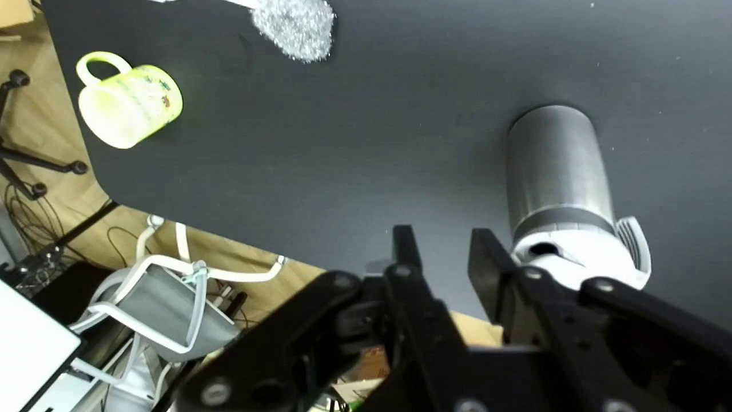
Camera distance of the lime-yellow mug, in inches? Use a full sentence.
The depth of the lime-yellow mug is 22.1 inches.
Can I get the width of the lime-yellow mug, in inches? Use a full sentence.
The lime-yellow mug has a width of 4.8 inches.
